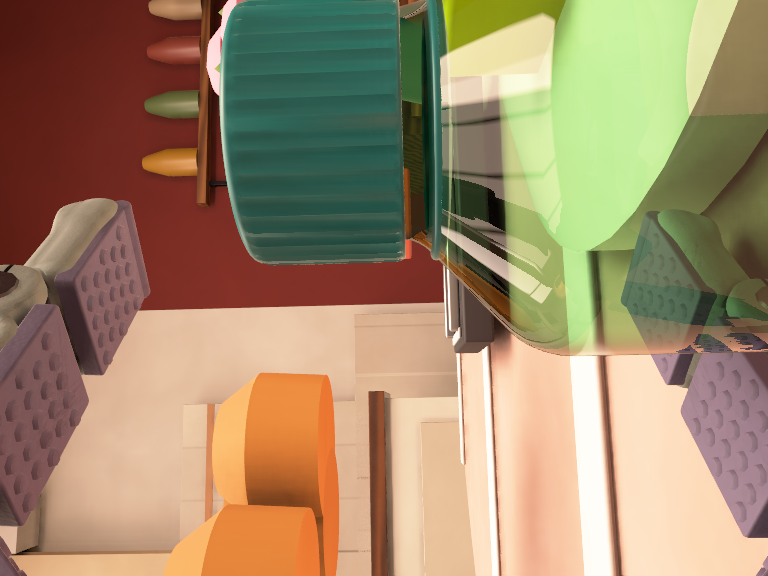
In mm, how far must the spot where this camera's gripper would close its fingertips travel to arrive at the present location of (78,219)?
59

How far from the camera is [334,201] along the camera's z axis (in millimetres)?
77

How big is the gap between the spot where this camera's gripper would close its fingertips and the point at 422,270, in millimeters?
2747

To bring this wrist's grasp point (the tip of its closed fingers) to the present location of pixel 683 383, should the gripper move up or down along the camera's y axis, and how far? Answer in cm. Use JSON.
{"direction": "down", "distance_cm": 2.4}

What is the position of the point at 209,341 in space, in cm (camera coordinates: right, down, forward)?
(-73.6, 22.6, 286.6)

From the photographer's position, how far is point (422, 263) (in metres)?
2.887

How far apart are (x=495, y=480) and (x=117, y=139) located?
2927mm

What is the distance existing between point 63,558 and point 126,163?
1.645 metres

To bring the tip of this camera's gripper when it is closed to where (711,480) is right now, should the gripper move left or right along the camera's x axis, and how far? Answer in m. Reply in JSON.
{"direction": "right", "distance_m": 0.072}

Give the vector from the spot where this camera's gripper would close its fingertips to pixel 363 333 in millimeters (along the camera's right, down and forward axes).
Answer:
(-85, 193, 2641)

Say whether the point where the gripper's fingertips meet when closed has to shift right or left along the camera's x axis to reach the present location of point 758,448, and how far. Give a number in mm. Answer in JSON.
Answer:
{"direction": "right", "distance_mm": 52}

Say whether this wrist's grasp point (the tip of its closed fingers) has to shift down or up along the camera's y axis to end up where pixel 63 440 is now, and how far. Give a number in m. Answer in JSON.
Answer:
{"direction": "down", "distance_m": 0.031}

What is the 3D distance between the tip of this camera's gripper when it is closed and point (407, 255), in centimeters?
38.3

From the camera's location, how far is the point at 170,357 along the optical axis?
2.861m

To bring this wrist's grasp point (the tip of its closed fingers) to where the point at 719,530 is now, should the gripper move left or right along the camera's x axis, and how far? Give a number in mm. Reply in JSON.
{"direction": "right", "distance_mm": 72}

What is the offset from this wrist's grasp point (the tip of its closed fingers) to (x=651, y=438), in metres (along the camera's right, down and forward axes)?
(0.073, 0.048, 0.049)

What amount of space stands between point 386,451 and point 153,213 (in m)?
1.664

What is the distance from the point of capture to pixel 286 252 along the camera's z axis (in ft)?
0.278

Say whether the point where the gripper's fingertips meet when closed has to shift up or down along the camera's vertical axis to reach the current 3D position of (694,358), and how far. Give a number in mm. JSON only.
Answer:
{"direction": "down", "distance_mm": 19}

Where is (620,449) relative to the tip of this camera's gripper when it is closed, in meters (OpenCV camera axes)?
(0.075, 0.058, 0.077)
